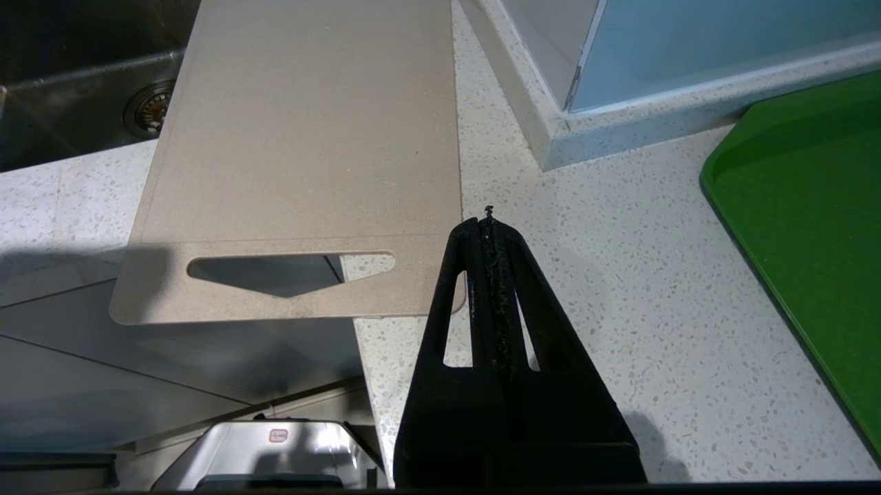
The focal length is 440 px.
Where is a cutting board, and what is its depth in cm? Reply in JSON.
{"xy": [304, 167], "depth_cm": 37.2}
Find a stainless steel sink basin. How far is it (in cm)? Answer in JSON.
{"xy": [90, 50], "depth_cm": 66.3}
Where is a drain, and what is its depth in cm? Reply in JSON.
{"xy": [148, 104], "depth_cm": 66.8}
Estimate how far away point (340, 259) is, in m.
0.342
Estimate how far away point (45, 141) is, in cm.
64.0
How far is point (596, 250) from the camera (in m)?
0.342
